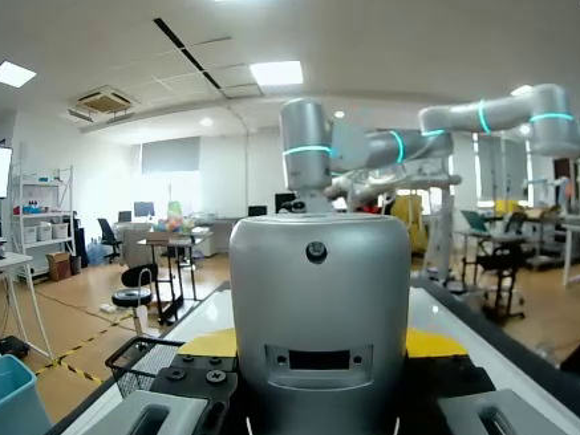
If I'm looking through this camera, how far away is the surface at (519, 121)? (in m) Reply in plain English.

Approximately 0.5 meters.

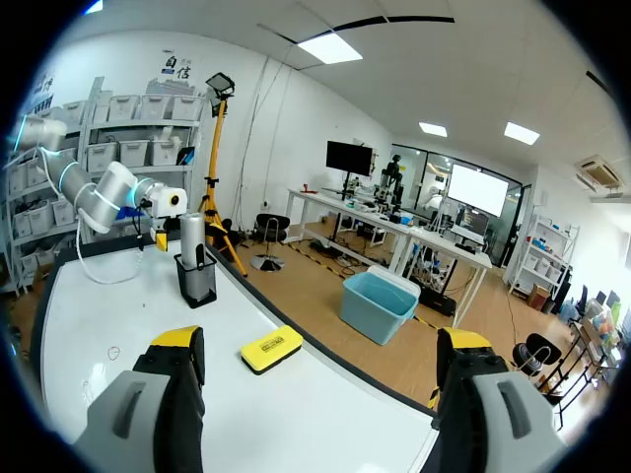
If I'm looking through this camera, how far away is the surface at (360, 212)? (in m) Reply in plain English.

Approximately 2.0 meters.

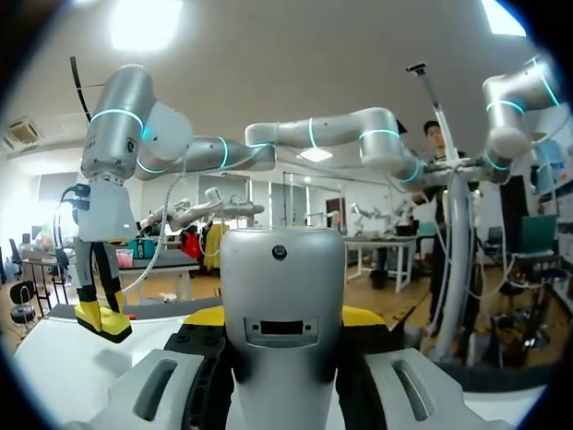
If I'm looking through this camera, how far away is the surface at (340, 101)? (in m) Reply in plain English.

Approximately 2.3 meters.

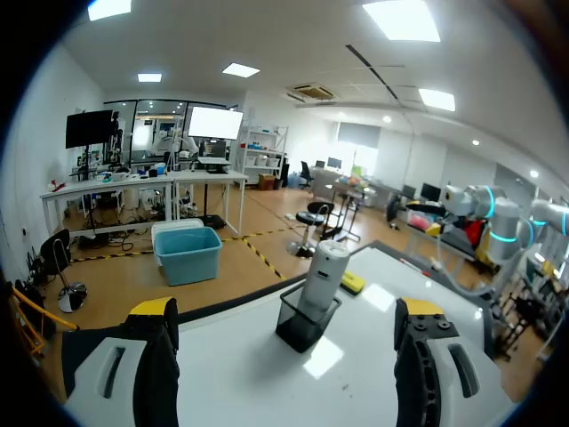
If I'm looking through this camera, how far away is the surface at (393, 254)? (in m) Reply in plain English.

Approximately 0.7 meters.

